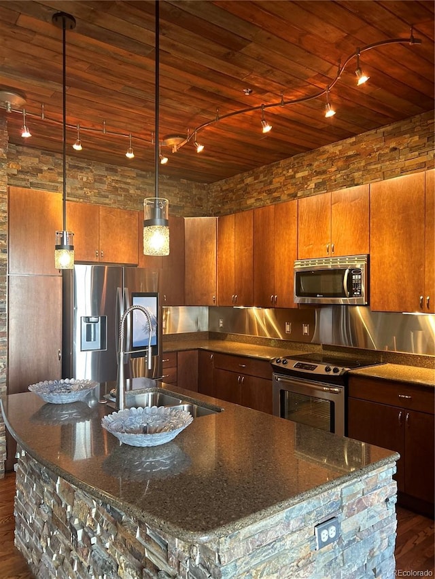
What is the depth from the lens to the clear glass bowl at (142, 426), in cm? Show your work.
Edge pixels: (101, 426), (192, 422)
Real size parallel to the image plane: about 37.8 cm
Size in pixels = sqrt((192 - 101)^2 + (426 - 422)^2) = 91 px
Focal length: about 450 px
Distance from the camera = focal length * real size / size in pixels = 450 * 37.8 / 91 = 186.9 cm
